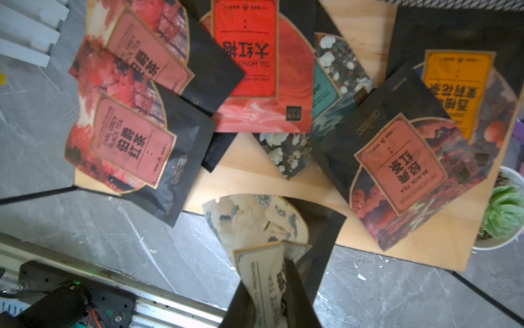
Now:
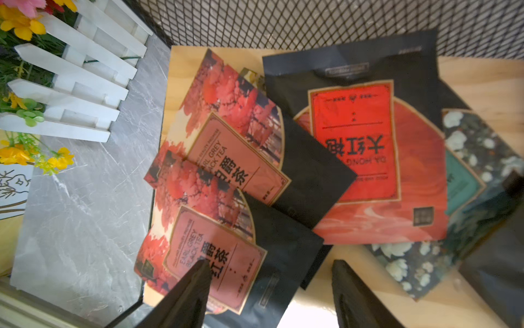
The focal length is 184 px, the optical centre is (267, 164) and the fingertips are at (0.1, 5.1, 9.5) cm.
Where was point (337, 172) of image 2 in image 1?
[230, 70]
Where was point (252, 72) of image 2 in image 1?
out of view
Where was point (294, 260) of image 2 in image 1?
[198, 143]
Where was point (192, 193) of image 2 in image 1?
[110, 82]
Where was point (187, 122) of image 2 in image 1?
[105, 16]
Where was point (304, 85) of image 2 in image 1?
out of view
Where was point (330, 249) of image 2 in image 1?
[231, 141]
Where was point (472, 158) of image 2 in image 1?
[336, 74]
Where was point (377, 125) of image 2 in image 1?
[264, 34]
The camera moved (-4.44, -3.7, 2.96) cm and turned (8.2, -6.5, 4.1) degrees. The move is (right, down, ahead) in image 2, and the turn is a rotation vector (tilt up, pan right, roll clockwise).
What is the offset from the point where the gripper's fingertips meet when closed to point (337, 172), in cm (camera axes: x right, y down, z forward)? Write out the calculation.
In image 1: (230, 70)
Lens distortion: small
Without the rotation = (230, 70) rotated by (-8.2, 6.5, -4.1) degrees = (248, 104)
Parallax in x = 248 − 337 = -89 px
Pixels from centre = 248 − 267 = -19 px
Depth = (focal length × move right − pixels from centre × move ahead) ÷ parallax = (184 × (-4.44) − (-19) × 2.96) ÷ (-89) = (-816.96 − (-56.24)) ÷ (-89) = -760.72 ÷ (-89) = 8.5 cm
Right of the camera = (x − centre x) × depth ÷ focal length = (337 − 267) × 8.5 ÷ 184 = 3.2 cm
Down from the camera = (y − centre y) × depth ÷ focal length = (172 − 164) × 8.5 ÷ 184 = 0.4 cm
From the fingertips = (right, down, depth) − fingertips = (3.2, 0.4, 8.5) − (0.1, 5.1, 9.5) = (3.1, -4.7, -1.0) cm
Is that point where the fingertips would close? no
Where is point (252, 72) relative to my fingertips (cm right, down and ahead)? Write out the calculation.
In image 1: out of view, so can't triangulate
Estimated depth ≈ 9.8 cm
Right of the camera ≈ -0.8 cm
Down from the camera ≈ -4.6 cm
From the fingertips = (right, down, depth) − fingertips = (-0.8, -4.6, 9.8) − (0.1, 5.1, 9.5) = (-0.9, -9.7, 0.3) cm
Is that point where the fingertips would close? no
